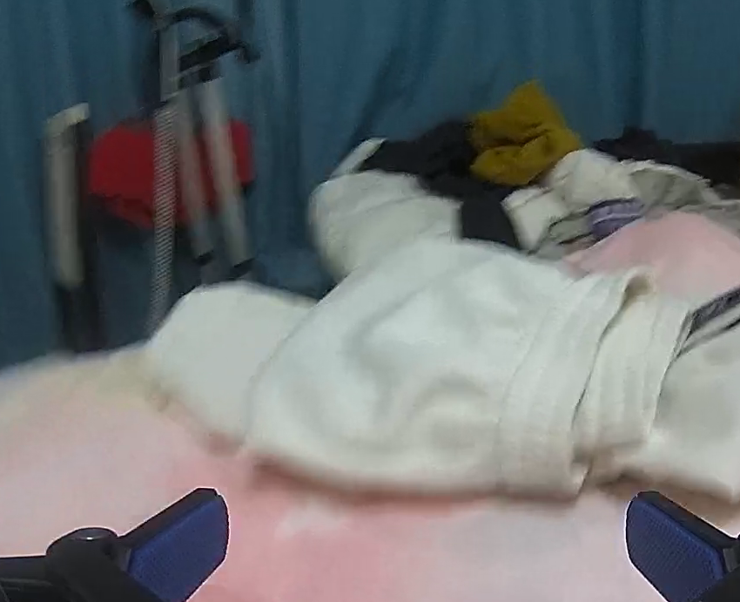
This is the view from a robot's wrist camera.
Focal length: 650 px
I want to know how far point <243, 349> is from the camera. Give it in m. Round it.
I'd say 0.57 meters.
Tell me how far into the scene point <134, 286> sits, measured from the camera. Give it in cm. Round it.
Estimated at 168 centimeters.
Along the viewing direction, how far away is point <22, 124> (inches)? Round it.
Estimated at 62 inches.
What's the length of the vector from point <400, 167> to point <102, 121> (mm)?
About 793 millimeters apart.
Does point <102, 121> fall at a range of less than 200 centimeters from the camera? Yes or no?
Yes.
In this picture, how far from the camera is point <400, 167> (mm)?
Approximately 1561 millimeters.
